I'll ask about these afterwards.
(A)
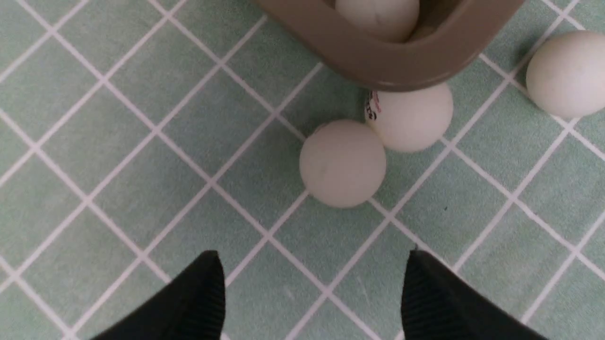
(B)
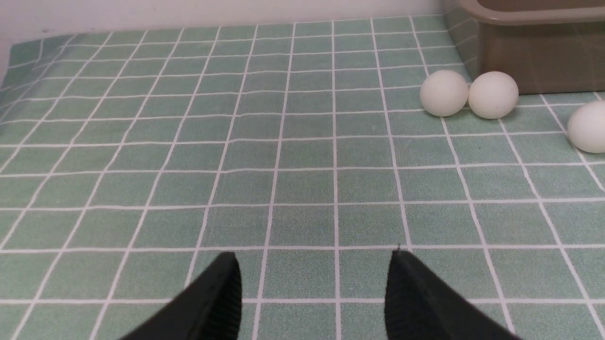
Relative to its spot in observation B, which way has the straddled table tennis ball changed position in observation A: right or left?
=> left
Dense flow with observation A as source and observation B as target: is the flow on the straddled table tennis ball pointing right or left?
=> right
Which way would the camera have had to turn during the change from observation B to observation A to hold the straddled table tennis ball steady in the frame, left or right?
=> left
